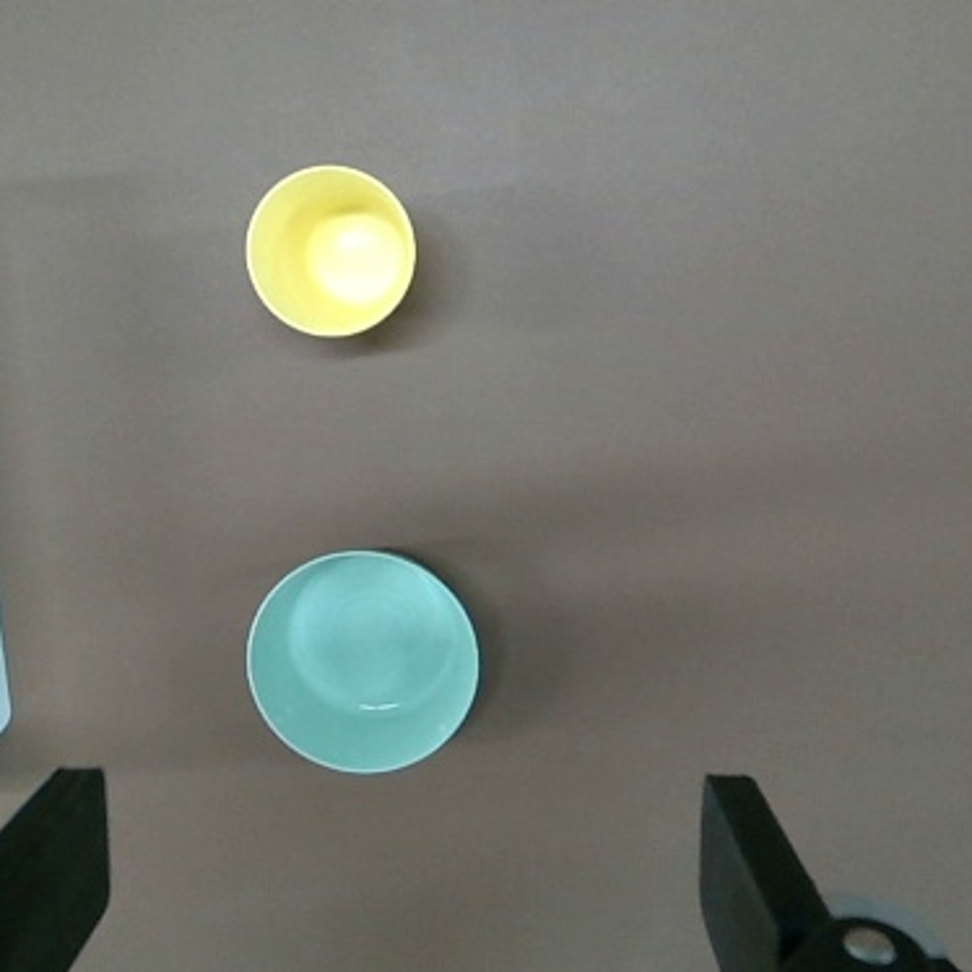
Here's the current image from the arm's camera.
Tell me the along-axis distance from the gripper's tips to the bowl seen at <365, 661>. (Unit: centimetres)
That'd be 39.5 centimetres.
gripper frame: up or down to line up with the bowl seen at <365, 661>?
It's down in the gripper's frame.
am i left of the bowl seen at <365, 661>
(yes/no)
No
